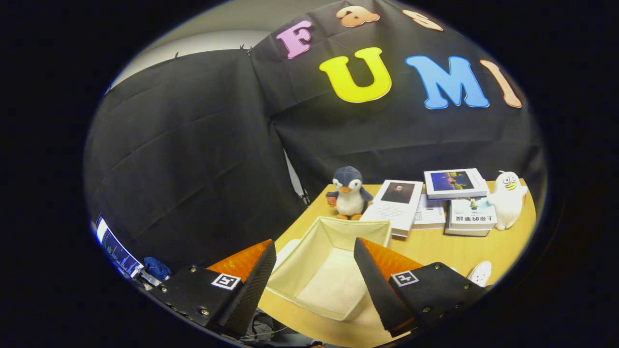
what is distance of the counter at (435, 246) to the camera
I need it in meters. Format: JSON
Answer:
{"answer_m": 0.318}
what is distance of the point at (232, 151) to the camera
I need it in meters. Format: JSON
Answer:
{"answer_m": 0.774}
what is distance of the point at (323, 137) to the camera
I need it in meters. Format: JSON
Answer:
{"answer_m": 0.887}
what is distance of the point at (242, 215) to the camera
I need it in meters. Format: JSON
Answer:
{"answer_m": 0.816}
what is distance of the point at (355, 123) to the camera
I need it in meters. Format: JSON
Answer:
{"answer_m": 0.741}
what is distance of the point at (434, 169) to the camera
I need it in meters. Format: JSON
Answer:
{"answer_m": 0.619}
